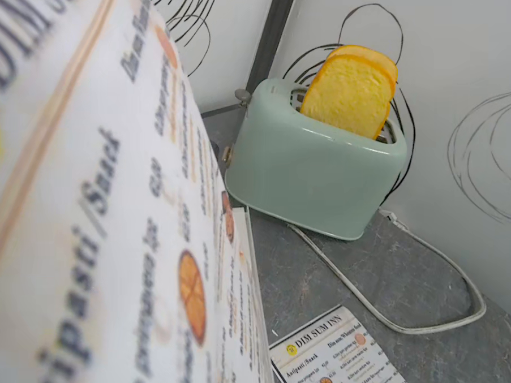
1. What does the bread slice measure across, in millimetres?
About 102 mm
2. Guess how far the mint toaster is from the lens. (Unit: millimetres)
About 519 mm
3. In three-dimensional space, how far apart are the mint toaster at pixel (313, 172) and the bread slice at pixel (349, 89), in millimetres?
About 111 mm
